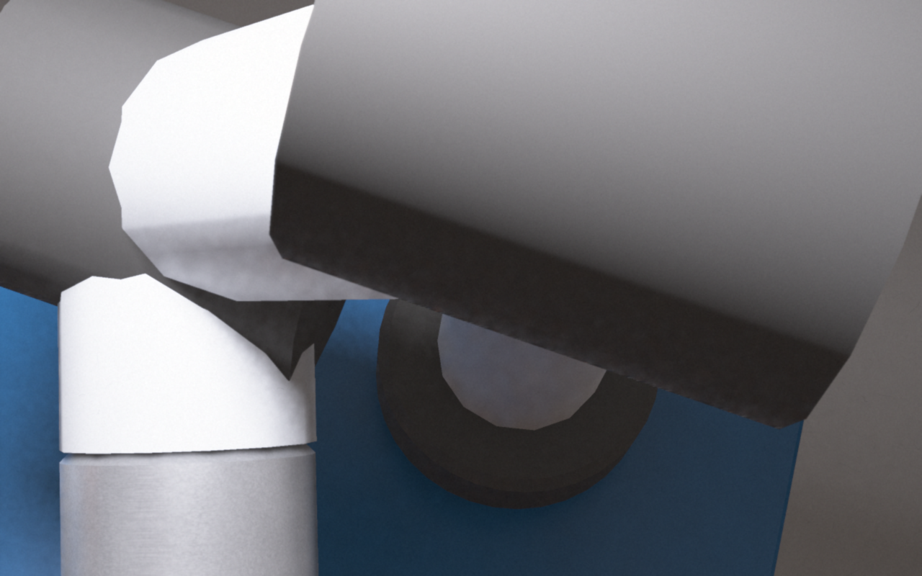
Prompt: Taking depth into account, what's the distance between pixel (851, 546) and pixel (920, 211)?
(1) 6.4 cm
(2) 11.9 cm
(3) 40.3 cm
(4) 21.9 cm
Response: (3)

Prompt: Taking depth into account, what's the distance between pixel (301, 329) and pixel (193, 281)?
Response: 3.0 cm

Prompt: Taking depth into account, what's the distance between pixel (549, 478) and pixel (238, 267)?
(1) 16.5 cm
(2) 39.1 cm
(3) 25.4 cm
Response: (3)

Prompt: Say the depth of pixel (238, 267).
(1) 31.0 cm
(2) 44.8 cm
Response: (1)

